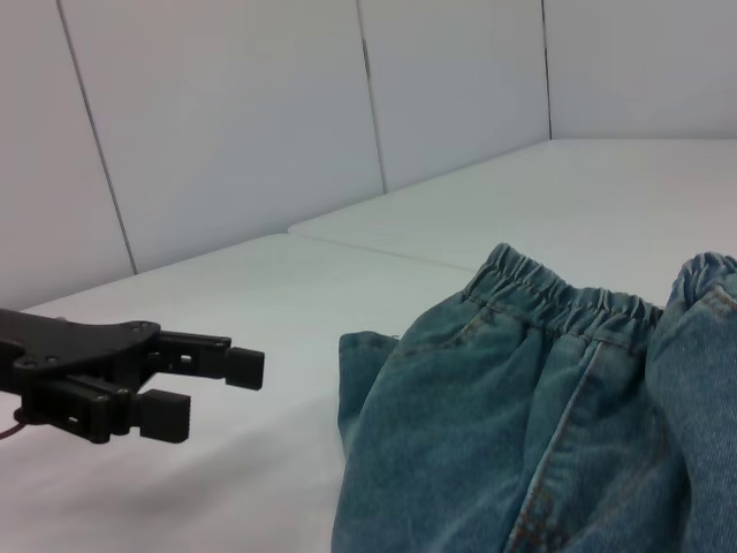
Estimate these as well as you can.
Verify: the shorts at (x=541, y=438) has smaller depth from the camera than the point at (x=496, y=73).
yes
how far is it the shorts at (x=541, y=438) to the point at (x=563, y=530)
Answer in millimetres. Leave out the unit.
45
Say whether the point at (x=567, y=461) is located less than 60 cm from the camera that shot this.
yes
